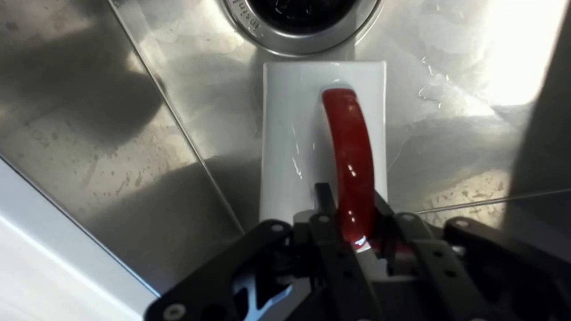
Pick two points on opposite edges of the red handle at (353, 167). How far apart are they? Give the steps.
Real span: about 1.5 cm
Endpoints: (337, 170), (373, 165)
Apparent span = sqrt((373 - 337)^2 + (170 - 165)^2) = 36 px
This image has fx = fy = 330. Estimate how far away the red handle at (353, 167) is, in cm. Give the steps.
Depth = focal length * real span / apparent span = 330 * 1.5 / 36 = 13.8 cm
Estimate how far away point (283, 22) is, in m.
0.255
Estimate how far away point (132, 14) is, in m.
0.247
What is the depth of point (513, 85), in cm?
28.1
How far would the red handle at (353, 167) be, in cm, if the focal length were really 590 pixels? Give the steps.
Depth = focal length * real span / apparent span = 590 * 1.5 / 36 = 24.6 cm
